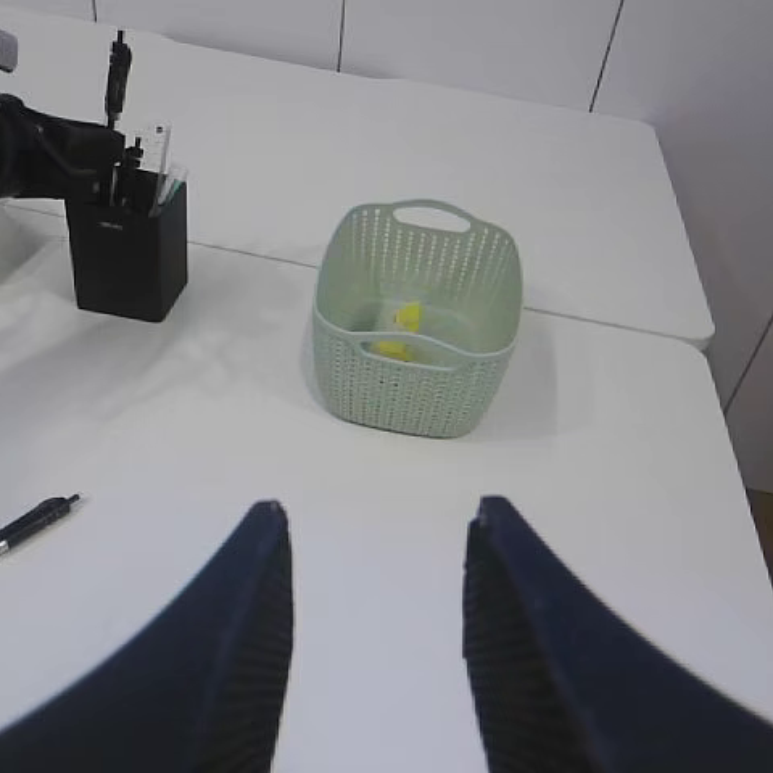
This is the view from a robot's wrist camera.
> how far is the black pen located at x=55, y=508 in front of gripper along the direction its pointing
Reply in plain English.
The approach-axis offset between the TCP and the black pen located at x=55, y=508 is 0.318 m.
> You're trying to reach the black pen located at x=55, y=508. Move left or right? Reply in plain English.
Aligning the TCP with the black pen located at x=55, y=508 requires a shift to the left.
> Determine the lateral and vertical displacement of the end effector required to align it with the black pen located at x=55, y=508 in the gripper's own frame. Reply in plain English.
To center the black pen located at x=55, y=508 on the tool axis, the gripper moves 0.194 m left and 0.219 m down.
